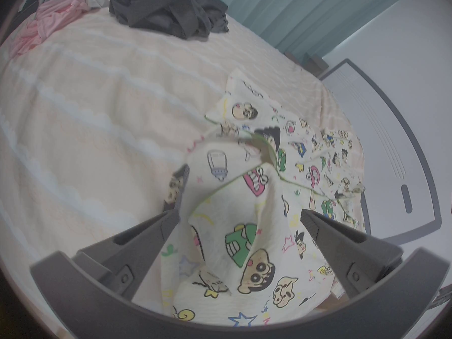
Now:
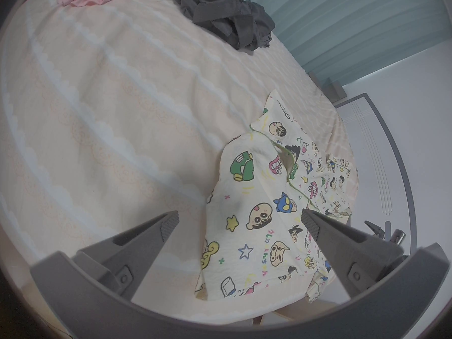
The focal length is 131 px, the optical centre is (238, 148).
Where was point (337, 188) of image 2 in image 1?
[341, 163]
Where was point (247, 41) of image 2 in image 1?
[193, 27]
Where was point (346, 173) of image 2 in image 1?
[347, 144]
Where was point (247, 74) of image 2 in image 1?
[197, 60]
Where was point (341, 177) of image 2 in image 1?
[343, 151]
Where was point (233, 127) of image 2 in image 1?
[174, 124]
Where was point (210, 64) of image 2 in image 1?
[143, 60]
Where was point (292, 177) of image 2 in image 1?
[282, 168]
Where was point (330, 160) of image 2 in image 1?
[326, 134]
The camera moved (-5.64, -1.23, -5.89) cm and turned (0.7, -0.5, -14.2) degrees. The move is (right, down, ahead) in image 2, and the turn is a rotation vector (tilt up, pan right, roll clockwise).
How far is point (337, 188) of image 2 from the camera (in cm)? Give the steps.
Same point in image 1: (341, 163)
Lens distortion: too large to triangulate
Depth by eye ≈ 45.6 cm
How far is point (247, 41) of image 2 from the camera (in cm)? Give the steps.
Same point in image 1: (193, 27)
Lens distortion: too large to triangulate
Depth by eye ≈ 28.7 cm
